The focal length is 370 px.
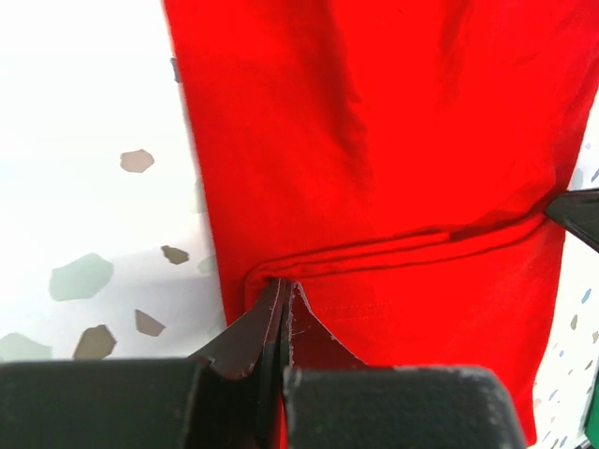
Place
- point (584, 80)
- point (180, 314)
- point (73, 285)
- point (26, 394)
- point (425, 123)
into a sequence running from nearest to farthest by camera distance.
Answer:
point (26, 394)
point (73, 285)
point (180, 314)
point (425, 123)
point (584, 80)

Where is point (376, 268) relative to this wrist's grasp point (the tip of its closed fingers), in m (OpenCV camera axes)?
(0.042, -0.005, 0.024)

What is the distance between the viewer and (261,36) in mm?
121

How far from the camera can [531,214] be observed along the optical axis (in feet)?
0.724

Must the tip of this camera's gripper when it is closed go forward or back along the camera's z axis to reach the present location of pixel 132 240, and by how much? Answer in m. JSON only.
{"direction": "back", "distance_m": 0.024}

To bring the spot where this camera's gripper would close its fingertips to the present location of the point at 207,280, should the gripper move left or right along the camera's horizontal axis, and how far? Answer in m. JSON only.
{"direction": "left", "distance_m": 0.030}

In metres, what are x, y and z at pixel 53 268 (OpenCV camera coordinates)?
(-0.080, 0.013, 0.115)

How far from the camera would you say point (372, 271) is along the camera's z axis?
6.75 inches

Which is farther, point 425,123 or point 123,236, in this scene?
point 425,123

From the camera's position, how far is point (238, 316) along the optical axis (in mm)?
149

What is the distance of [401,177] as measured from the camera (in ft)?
0.541

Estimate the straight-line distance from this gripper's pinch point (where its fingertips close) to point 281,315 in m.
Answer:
0.045

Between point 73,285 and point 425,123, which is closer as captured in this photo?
point 73,285

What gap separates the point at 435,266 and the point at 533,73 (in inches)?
4.47

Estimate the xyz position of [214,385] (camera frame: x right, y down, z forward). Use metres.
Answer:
(-0.010, 0.018, 0.040)

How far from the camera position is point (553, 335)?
30.7 centimetres

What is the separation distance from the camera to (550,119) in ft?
0.674

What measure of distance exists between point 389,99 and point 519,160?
9.9 cm

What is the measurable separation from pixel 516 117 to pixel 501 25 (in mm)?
47

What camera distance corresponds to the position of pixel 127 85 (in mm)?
110

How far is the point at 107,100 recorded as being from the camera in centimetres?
10.9

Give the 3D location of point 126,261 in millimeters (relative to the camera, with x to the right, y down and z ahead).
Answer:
(-61, 12, 125)

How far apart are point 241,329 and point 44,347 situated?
7.7 centimetres

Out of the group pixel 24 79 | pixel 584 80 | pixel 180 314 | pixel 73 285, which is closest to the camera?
pixel 24 79

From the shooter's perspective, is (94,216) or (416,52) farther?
(416,52)

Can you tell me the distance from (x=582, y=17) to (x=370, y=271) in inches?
7.11

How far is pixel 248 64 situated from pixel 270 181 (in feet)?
0.134
